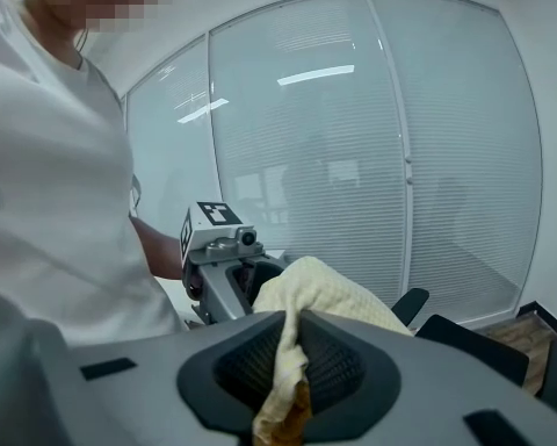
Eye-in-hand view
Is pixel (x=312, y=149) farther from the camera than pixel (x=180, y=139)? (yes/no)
no
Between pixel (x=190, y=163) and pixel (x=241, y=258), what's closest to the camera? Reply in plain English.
pixel (x=241, y=258)
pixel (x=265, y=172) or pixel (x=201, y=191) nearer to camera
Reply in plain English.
The nearer one is pixel (x=265, y=172).
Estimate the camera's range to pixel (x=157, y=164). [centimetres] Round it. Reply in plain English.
Its depth is about 130 centimeters.
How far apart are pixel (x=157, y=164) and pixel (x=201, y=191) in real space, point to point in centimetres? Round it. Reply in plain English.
About 55 centimeters, straight-line.
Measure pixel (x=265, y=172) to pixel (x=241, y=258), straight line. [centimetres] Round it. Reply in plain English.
About 86 centimeters, straight-line.
